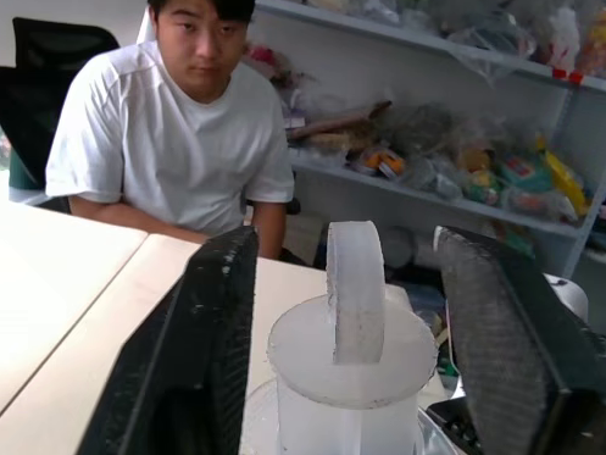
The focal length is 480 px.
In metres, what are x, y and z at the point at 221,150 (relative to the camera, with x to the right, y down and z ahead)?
(-0.162, -0.152, 0.951)

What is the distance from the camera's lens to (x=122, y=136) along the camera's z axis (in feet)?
2.916

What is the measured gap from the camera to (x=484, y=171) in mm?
1607

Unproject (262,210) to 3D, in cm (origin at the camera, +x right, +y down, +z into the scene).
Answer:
(-9.1, -3.8, 109.0)

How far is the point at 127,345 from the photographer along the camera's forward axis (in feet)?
0.230

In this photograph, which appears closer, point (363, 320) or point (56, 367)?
point (363, 320)

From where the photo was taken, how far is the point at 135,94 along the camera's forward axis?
0.867 m

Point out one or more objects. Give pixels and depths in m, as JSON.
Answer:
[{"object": "white T-shirt", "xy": [173, 150], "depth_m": 0.918}]

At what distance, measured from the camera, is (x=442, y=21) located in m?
1.515

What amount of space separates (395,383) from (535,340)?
0.038 metres

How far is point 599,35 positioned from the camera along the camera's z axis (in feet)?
4.530

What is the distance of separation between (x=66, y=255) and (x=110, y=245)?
0.200ft

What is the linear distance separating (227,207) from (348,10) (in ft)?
2.774

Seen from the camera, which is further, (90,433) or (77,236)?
(77,236)

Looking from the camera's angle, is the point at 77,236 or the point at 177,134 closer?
the point at 77,236

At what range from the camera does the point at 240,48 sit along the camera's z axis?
33.18 inches

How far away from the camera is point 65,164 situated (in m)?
0.895

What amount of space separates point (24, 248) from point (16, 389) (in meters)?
0.235
